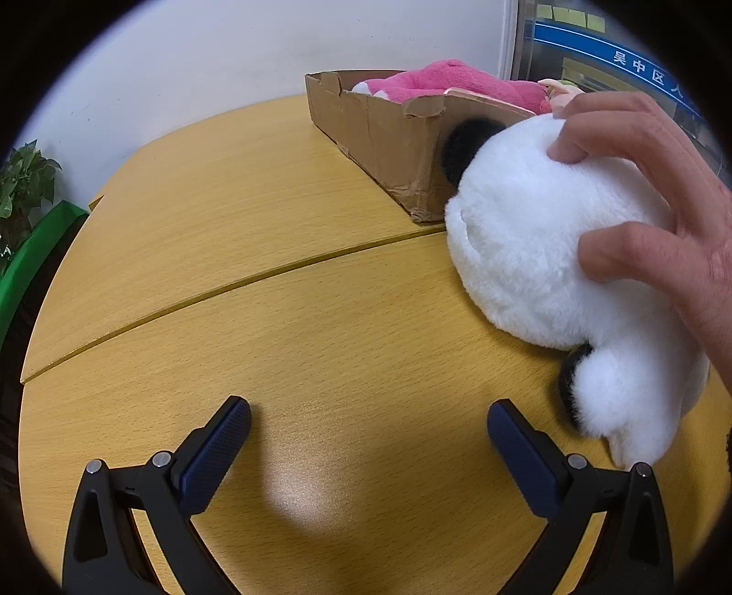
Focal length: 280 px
In this image, the depth of the spot at pixel (426, 342) is roughly 151 millimetres.
In this photo, of the spot at pixel (189, 324) and the spot at pixel (295, 181), the more distant one is the spot at pixel (295, 181).
The distance between the lens and the spot at pixel (247, 245) is 198 millimetres.
The spot at pixel (247, 245) and the spot at pixel (295, 181) sit about 105 millimetres from each other.
Seen from the camera, of the spot at pixel (207, 211) and the spot at pixel (355, 299) the further one is the spot at pixel (207, 211).
The image puts the spot at pixel (341, 224) at a depth of 208 millimetres.
